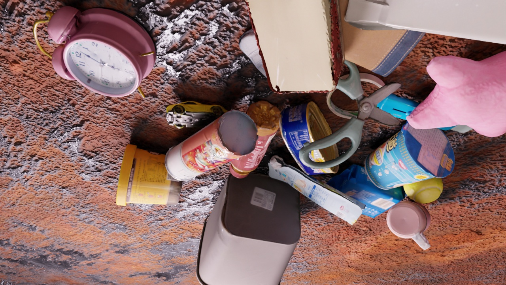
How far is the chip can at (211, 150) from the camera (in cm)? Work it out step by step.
Opposite edges: (164, 165), (256, 125)
Physical size across the view ≈ 16.6 cm
Apparent size = √((256 - 164)² + (165 - 125)²) = 100 px
Focal length ≈ 360 px
Distance = focal length · physical size / apparent size = 360 · 16.6 / 100 = 59.8 cm
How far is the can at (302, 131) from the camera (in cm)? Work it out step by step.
Opposite edges: (293, 106), (325, 173)
Physical size across the view ≈ 12.0 cm
Apparent size = √((325 - 293)² + (173 - 106)²) = 74 px
Distance = focal length · physical size / apparent size = 360 · 12.0 / 74 = 58.4 cm
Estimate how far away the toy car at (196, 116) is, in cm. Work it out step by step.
Opposite edges: (165, 117), (227, 110)
Physical size across the view ≈ 10.2 cm
Apparent size = √((227 - 165)² + (117 - 110)²) = 62 px
Distance = focal length · physical size / apparent size = 360 · 10.2 / 62 = 59.2 cm
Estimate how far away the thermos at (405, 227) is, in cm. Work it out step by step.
Opposite edges: (420, 204), (420, 247)
Physical size across the view ≈ 8.1 cm
Apparent size = 247 - 204 = 43 px
Distance = focal length · physical size / apparent size = 360 · 8.1 / 43 = 67.8 cm
